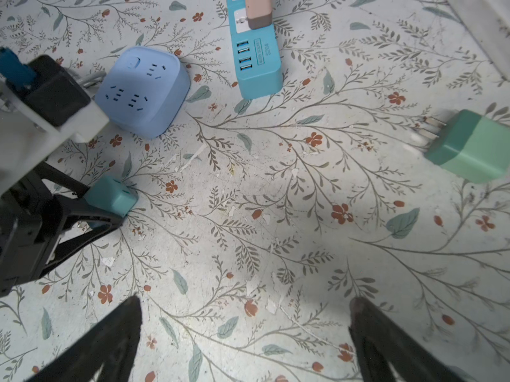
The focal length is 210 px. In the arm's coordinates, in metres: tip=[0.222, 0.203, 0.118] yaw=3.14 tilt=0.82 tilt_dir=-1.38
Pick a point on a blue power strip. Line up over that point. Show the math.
Blue power strip: at (256, 57)
Going straight down, the gripper lands at: (269, 285)
Gap right in the picture ≈ 0.000 m
Gap up in the picture ≈ 0.213 m
Picture right, in the arm's axes = (cos(yaw), sin(yaw)) = (cos(3.14), sin(3.14)) = (-1.000, 0.002)
Picture up, in the arm's axes = (-sin(yaw), cos(yaw)) = (-0.002, -1.000)
Move = gap right × picture right + gap up × picture up = 0.000 × (-1.000, 0.002) + 0.213 × (-0.002, -1.000) = (0.000, -0.213) m
Goal = tip + move = (0.222, 0.203) + (0.000, -0.213) = (0.222, -0.010) m
Length of the move = √(0.000² + (-0.213)²) = 0.213 m
Lined up before moving (within 0.02 m)? 0.213 ≥ 0.02, so no
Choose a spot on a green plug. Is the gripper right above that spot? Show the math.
Green plug: at (475, 146)
Going straight down, the gripper lands at: (269, 285)
Gap right in the picture ≈ 0.169 m
Gap up in the picture ≈ 0.097 m
Picture right, in the arm's axes = (cos(yaw), sin(yaw)) = (cos(3.14), sin(3.14)) = (-1.000, 0.002)
Picture up, in the arm's axes = (-sin(yaw), cos(yaw)) = (-0.002, -1.000)
Move = gap right × picture right + gap up × picture up = 0.169 × (-1.000, 0.002) + 0.097 × (-0.002, -1.000) = (-0.169, -0.097) m
Goal = tip + move = (0.222, 0.203) + (-0.169, -0.097) = (0.053, 0.106) m
Length of the move = √((-0.169)² + (-0.097)²) = 0.195 m
Lined up (within 0.02 m)? 0.195 ≥ 0.02, so no
